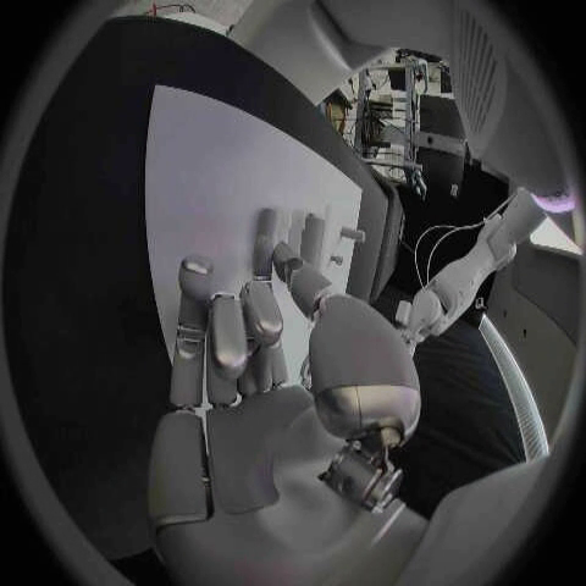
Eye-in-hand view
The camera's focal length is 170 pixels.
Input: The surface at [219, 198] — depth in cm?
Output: 11.5 cm.
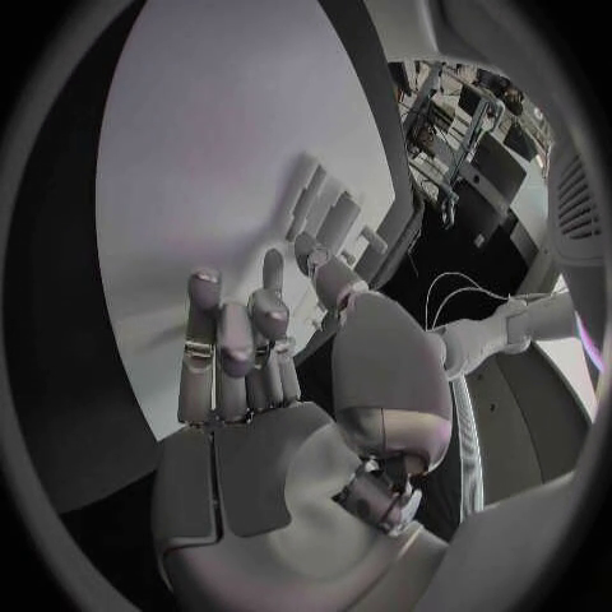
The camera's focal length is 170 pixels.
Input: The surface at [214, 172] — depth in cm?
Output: 6.6 cm.
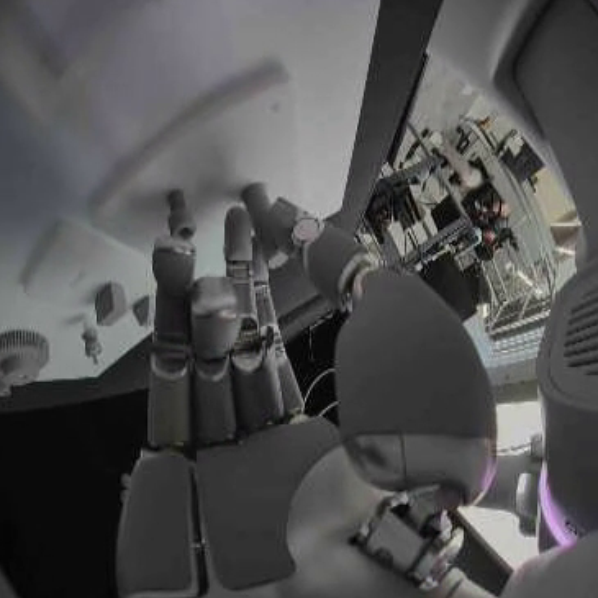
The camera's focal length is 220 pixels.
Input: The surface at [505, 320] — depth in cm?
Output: 238.4 cm.
